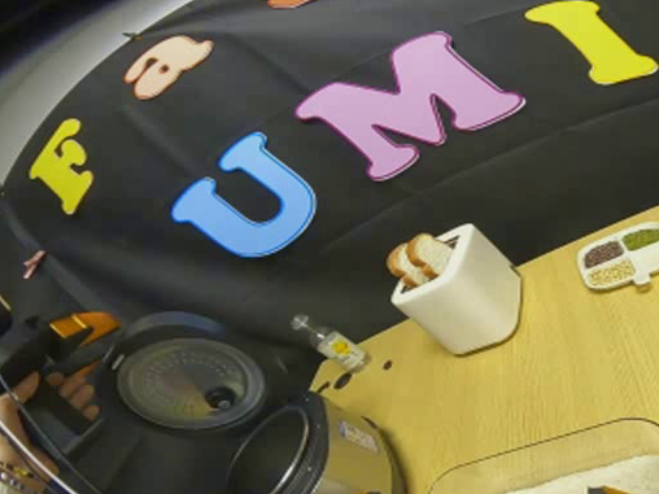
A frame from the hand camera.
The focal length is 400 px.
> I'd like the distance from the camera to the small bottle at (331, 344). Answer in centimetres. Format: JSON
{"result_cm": 84.8}
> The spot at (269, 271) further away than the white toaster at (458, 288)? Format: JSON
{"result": true}
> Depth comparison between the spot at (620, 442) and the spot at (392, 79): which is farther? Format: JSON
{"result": "spot at (392, 79)"}
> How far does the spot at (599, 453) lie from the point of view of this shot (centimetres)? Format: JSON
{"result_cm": 24.5}
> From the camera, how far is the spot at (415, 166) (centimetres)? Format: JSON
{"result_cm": 77.3}
